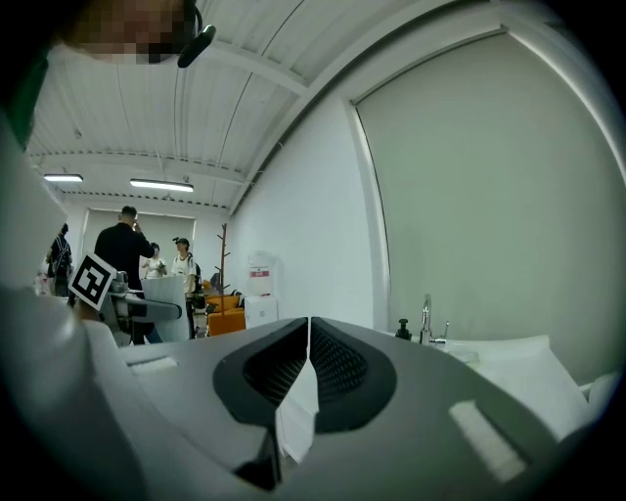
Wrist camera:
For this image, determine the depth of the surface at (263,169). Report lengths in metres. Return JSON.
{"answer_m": 2.142}
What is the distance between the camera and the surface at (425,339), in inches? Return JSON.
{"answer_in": 16.3}
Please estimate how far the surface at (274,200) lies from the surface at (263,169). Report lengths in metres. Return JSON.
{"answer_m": 0.874}
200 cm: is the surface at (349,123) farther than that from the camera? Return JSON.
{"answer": false}
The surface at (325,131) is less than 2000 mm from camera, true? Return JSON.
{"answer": true}
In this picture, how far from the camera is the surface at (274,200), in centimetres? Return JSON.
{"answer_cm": 168.8}
